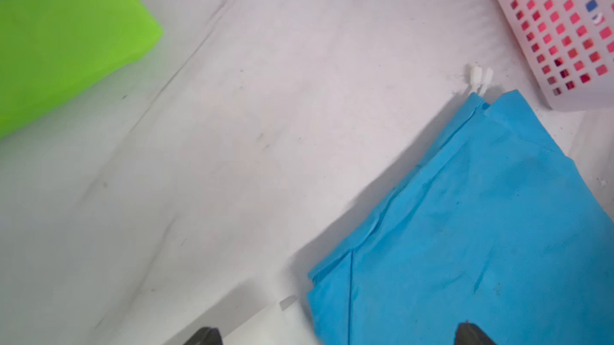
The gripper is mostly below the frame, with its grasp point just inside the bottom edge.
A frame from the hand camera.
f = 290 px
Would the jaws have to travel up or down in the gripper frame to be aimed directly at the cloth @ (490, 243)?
down
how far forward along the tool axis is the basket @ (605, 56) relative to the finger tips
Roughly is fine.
16 cm
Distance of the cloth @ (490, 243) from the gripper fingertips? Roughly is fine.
18 cm
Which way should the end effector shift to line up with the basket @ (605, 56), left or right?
right
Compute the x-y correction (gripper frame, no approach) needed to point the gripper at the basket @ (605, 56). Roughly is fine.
right: 20 cm, then up: 6 cm
